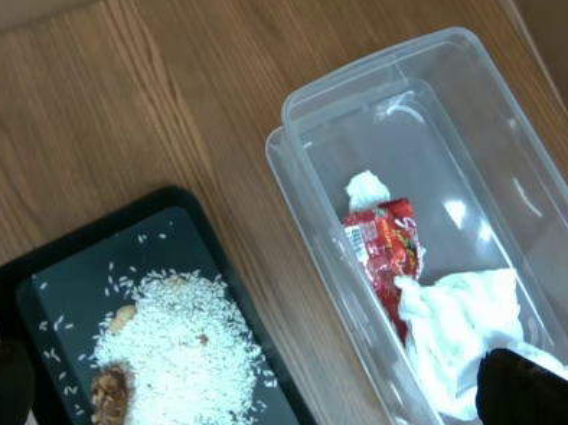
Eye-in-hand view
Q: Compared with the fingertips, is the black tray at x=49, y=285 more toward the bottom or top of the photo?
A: top
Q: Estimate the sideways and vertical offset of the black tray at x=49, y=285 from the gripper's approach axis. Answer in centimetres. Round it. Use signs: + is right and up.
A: [-18, -17]
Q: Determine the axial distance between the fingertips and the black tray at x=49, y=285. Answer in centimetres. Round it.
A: 26
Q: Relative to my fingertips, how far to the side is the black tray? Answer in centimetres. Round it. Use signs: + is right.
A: -18
